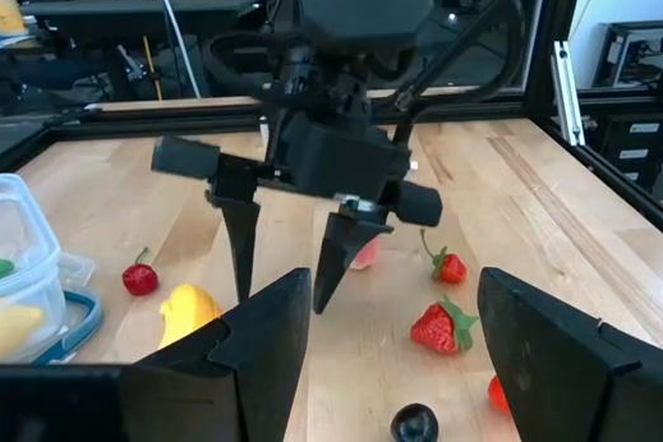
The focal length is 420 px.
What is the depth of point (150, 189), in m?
0.475
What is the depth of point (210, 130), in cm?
61.2
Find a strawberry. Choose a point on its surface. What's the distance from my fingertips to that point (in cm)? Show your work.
Where the fingertips would meet: at (398, 288), depth ≈ 11.0 cm
Strawberry: at (440, 331), depth ≈ 26.9 cm
Ahead = object depth − fingertip depth = 26.9 − 11.0 = 15.9 cm
Right of the fingertips ≈ 4.2 cm
Down from the fingertips ≈ 5.6 cm
Straight-line distance = √(ahead² + right² + down²) = √(15.9² + 4.2² + 5.6²) = 17.4 cm
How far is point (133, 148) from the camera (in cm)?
57.1
